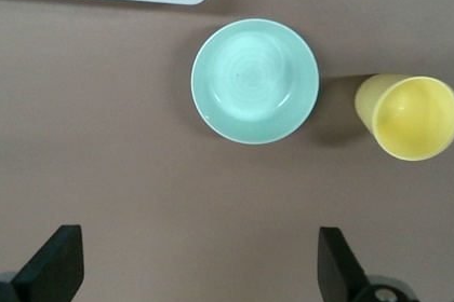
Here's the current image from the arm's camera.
Q: With the gripper at the image centre, which of its sides is less likely to bump the cup, left or right?
Options: right | left
A: left
Q: Where would you grab the cup, its right or left side, to pull it out toward the nearest side edge of the image?
Options: right | left
A: right
